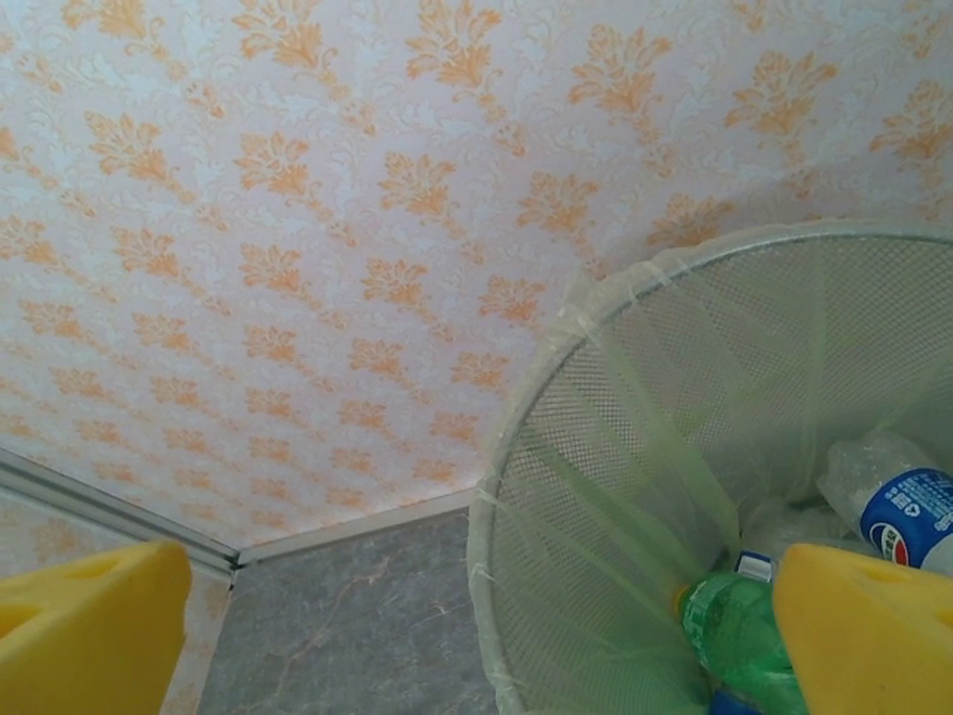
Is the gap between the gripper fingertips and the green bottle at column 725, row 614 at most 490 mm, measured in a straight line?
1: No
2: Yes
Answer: 2
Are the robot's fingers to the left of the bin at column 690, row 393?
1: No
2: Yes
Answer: 2
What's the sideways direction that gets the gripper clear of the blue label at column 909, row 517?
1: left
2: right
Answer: 1
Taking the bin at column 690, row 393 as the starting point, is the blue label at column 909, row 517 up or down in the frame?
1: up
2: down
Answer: 2
